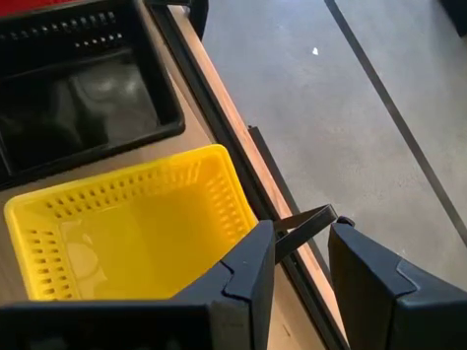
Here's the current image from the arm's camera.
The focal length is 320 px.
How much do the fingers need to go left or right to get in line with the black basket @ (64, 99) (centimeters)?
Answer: left 22.8 centimeters
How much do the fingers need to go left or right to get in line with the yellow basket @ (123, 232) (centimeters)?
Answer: left 15.1 centimeters
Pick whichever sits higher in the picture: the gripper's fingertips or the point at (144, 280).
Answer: the gripper's fingertips
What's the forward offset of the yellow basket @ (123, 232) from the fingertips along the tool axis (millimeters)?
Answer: 163 millimeters
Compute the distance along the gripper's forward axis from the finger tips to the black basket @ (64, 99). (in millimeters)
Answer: 239 millimeters
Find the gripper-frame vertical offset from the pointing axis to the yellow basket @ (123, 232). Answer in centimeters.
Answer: down 9.5 centimeters
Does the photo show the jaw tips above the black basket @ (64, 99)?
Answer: no
